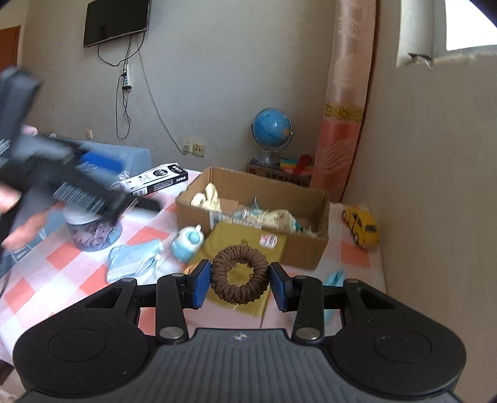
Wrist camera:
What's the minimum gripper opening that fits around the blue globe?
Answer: About 196 mm.
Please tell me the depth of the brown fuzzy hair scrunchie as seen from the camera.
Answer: The depth is 147 mm.
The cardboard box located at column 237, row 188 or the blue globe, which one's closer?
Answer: Pretty sure it's the cardboard box.
